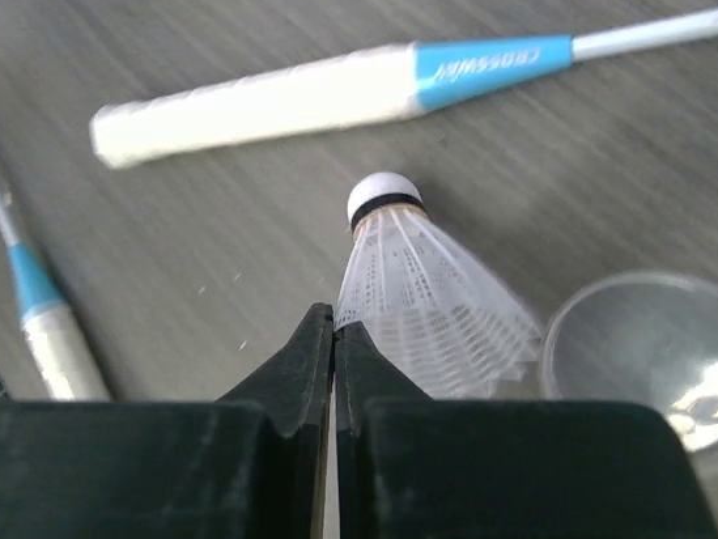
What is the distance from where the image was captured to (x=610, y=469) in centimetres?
3.2

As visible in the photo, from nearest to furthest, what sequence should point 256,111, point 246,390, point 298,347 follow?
1. point 246,390
2. point 298,347
3. point 256,111

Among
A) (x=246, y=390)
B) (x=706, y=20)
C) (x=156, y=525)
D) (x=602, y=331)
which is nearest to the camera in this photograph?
(x=156, y=525)

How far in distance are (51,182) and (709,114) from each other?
31.6 centimetres

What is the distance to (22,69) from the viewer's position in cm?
29.2

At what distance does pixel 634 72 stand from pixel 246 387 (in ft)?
0.506

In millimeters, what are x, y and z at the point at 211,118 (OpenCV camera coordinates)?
(-61, -63, 208)

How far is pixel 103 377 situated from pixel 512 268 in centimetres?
23.2

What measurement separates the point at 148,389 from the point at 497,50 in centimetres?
23.3

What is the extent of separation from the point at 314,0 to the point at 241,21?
38mm

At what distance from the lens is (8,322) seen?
1.057 feet

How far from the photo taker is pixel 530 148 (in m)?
0.177

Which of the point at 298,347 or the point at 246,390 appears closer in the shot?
the point at 246,390

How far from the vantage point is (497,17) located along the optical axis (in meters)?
0.177

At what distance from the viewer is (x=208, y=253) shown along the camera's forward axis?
24.4 cm

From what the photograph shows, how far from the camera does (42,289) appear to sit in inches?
11.05

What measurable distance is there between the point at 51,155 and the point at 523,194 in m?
0.263

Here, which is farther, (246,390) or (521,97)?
(521,97)

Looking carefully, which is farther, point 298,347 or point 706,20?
point 706,20

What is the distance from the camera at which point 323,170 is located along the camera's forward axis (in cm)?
21.3

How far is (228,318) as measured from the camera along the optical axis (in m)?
0.243

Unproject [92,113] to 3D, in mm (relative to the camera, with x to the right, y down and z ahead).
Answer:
(-145, -85, 270)

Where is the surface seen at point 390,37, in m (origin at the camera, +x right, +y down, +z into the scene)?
(0.012, -0.089, 0.194)
